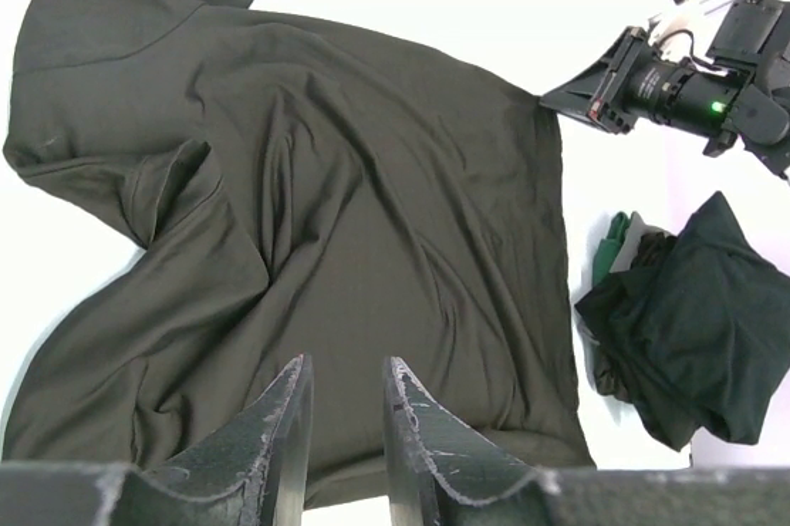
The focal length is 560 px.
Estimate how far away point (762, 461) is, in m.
0.77
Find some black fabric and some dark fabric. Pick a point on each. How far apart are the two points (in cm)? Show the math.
Black fabric: at (338, 192), depth ≈ 48.2 cm
Dark fabric: at (695, 327), depth ≈ 59.6 cm
Gap in the image plane ≈ 40.3 cm
Depth gap = 59.6 - 48.2 = 11.4 cm
Total distance = √(gap in the image plane² + depth gap²) = √(40.3² + 11.4²) = 41.9 cm
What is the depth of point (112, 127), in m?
0.38
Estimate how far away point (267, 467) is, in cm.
8.0
